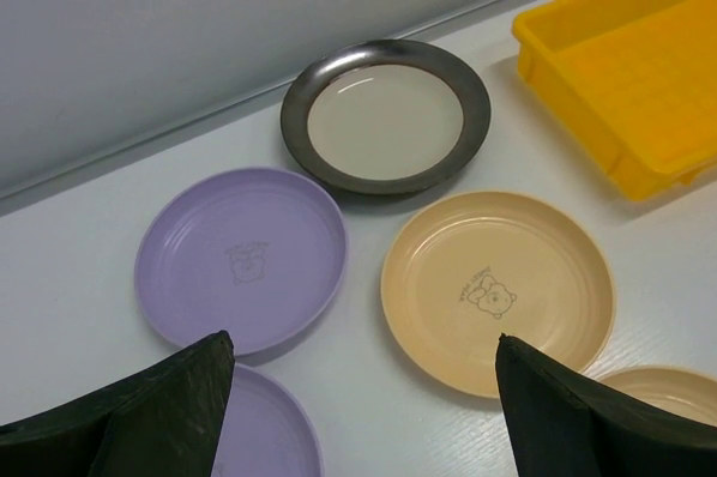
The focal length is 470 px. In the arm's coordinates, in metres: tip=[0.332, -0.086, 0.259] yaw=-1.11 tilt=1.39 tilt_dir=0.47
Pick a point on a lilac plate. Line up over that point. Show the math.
Lilac plate: pixel (243, 257)
Spot straight below the gripper: (405, 470)
Gap right in the image ~ -0.148 m
Gap up in the image ~ 0.193 m
Image right, in the arm's axes = (cos(yaw), sin(yaw)) = (cos(-1.11), sin(-1.11)) = (0.445, -0.896)
Image up, in the arm's axes = (-sin(yaw), cos(yaw)) = (0.896, 0.445)
Move = gap right * image right + gap up * image up = -0.148 * (0.445, -0.896) + 0.193 * (0.896, 0.445) = (0.107, 0.218) m
Goal = tip + move = (0.332, -0.086) + (0.107, 0.218) = (0.439, 0.132) m
Length of the move = sqrt(0.107**2 + 0.218**2) = 0.243 m
Already lined up (within 0.02 m)? 0.243 >= 0.02, so no
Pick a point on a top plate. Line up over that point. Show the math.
Top plate: pixel (385, 116)
Spot straight below the gripper: (405, 470)
Gap right in the image ~ -0.010 m
Gap up in the image ~ 0.368 m
Image right, in the arm's axes = (cos(yaw), sin(yaw)) = (cos(-1.11), sin(-1.11)) = (0.445, -0.896)
Image up, in the arm's axes = (-sin(yaw), cos(yaw)) = (0.896, 0.445)
Move = gap right * image right + gap up * image up = -0.010 * (0.445, -0.896) + 0.368 * (0.896, 0.445) = (0.325, 0.173) m
Goal = tip + move = (0.332, -0.086) + (0.325, 0.173) = (0.657, 0.087) m
Length of the move = sqrt(0.325**2 + 0.173**2) = 0.368 m
Already lined up (within 0.02 m)? 0.368 >= 0.02, so no
